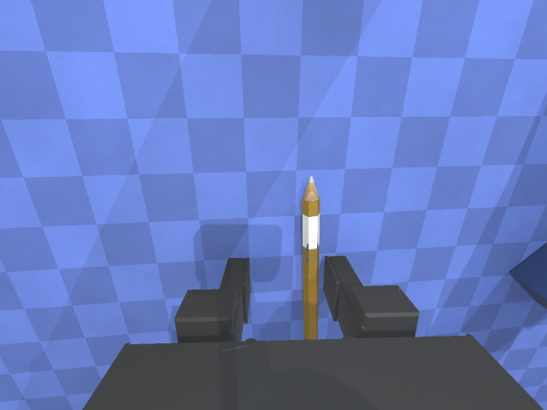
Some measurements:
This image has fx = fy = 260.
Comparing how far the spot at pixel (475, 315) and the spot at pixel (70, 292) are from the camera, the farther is the spot at pixel (475, 315).
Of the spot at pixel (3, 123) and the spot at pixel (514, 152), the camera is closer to the spot at pixel (3, 123).
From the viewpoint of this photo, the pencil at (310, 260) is 14.5cm away.
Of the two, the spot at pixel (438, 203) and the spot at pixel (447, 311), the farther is the spot at pixel (447, 311).
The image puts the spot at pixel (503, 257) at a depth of 17.0cm.
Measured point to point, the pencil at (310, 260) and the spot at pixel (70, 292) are 13.5cm apart.
